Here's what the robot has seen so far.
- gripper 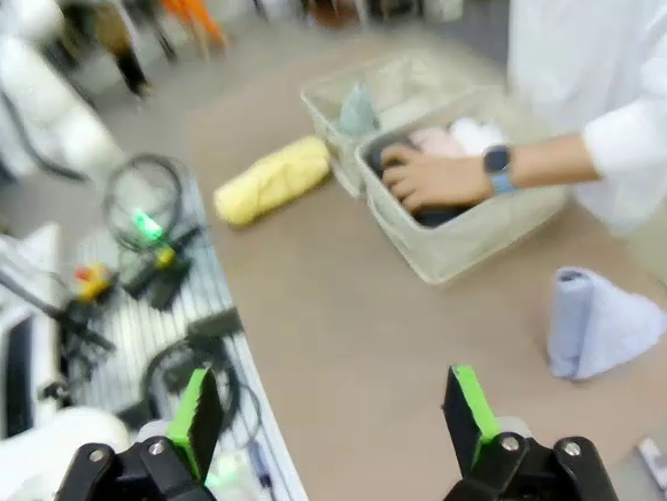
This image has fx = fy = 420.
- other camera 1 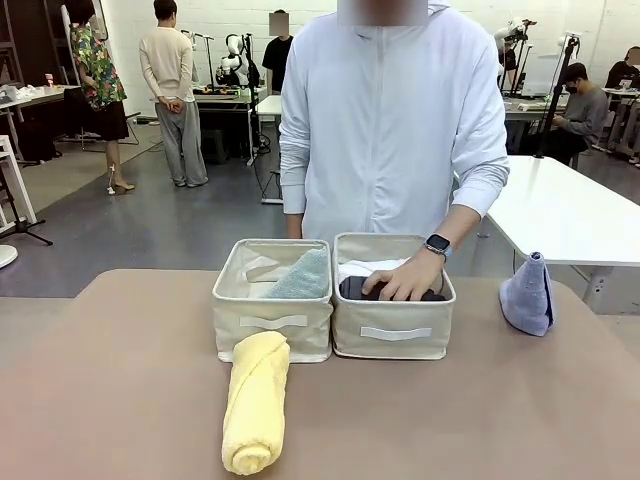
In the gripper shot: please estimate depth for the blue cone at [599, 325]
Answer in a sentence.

The blue cone at [599, 325] appears at a camera distance of 0.40 metres.

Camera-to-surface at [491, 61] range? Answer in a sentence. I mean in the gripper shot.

Measured from the camera, the surface at [491, 61] is 2.29 metres away.

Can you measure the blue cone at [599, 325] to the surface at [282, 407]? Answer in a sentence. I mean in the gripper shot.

The vector from the blue cone at [599, 325] to the surface at [282, 407] has a length of 0.43 metres.

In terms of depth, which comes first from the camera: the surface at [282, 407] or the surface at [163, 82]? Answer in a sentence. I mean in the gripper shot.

Out of the surface at [282, 407] and the surface at [163, 82], closest to the camera is the surface at [282, 407].

